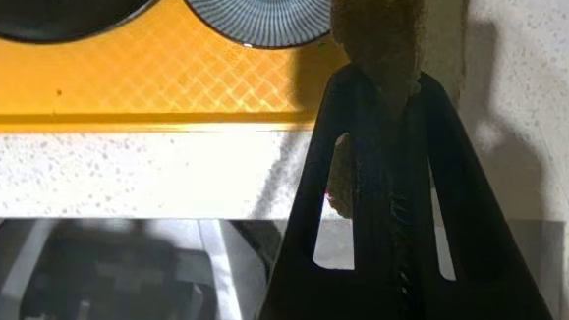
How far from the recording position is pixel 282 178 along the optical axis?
43.4 cm

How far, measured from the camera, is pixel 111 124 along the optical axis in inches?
16.47

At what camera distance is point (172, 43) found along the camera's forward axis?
42.3 centimetres

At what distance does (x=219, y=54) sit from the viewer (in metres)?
0.42

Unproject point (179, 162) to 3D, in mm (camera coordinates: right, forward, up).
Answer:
(-69, 434, -1)

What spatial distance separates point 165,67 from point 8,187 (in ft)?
0.43

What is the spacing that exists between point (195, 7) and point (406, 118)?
0.27 m

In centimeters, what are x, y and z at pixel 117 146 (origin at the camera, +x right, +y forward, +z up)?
(-11.0, 43.3, 1.0)

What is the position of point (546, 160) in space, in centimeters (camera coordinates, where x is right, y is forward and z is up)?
(18.2, 43.1, 0.0)

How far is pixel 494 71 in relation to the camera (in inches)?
16.64

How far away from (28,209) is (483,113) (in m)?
0.31

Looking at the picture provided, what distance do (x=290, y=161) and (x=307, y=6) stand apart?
0.10 meters

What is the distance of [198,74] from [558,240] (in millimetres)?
275

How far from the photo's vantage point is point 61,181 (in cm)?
43.6

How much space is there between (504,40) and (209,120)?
205 mm

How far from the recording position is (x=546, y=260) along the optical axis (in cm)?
44.4

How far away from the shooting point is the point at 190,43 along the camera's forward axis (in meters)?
0.42

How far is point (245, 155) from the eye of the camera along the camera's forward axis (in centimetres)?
43.3
